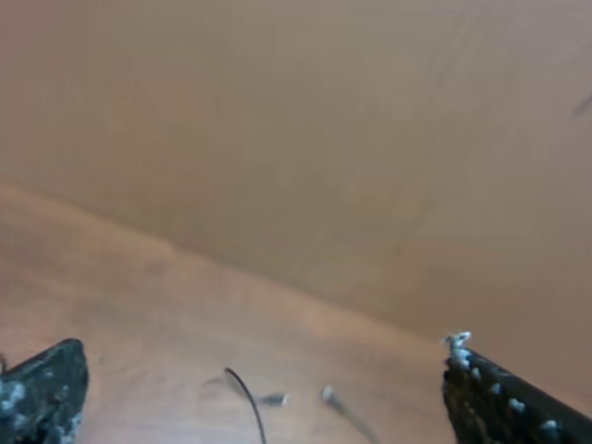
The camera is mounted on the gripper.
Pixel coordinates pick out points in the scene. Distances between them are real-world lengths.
> The spot at pixel x=555, y=413 is how far from the spot at pixel x=528, y=365?
39.4 inches
> distance from the spot at pixel x=226, y=316 to the spot at pixel x=312, y=88?
16.5 inches
> quick q: the spot at pixel x=394, y=136 under 50 inches from the cam? Write 1 for yes and 0 for no.
1
> Distance of the spot at pixel x=496, y=278 from the lens?
29.1 inches
> Tell which is farther away: the spot at pixel x=528, y=365 or the spot at pixel x=312, y=88.
the spot at pixel x=528, y=365
